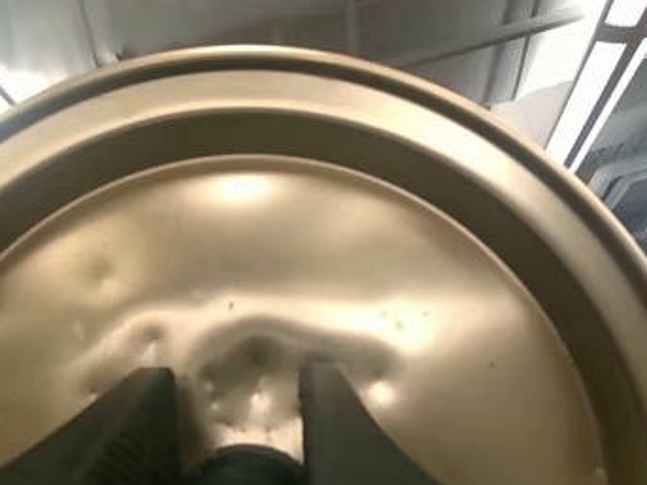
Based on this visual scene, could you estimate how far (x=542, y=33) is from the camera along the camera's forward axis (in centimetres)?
228.7

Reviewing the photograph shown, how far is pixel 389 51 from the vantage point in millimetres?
2191

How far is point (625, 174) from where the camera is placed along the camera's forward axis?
447.1 cm

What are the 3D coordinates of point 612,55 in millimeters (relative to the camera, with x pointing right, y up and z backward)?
(871, 565, -2189)

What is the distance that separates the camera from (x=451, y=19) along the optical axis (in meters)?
2.133

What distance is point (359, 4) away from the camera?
1.988 metres

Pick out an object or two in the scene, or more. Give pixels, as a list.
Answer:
- gold lid (253, 238)

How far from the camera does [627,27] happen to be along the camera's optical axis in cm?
208.9

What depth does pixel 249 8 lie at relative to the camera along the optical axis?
1950 millimetres

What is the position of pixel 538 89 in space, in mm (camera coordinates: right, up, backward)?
(755, 538, -2558)

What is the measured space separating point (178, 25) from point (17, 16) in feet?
1.569

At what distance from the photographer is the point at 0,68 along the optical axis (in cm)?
199.6
